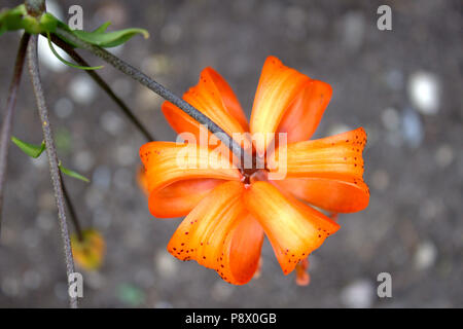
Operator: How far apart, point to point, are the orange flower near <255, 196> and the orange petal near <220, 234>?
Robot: The direct distance between the orange flower near <255, 196> and the orange petal near <220, 234> works out to 16 millimeters.
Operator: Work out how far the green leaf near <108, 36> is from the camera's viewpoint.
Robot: From the lens, the green leaf near <108, 36> is about 210 millimeters away.
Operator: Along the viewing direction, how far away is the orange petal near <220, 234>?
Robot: Looking through the camera, the orange petal near <220, 234> is about 218 millimeters away.
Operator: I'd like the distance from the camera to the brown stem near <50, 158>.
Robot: The brown stem near <50, 158> has a depth from the camera of 211 millimeters.
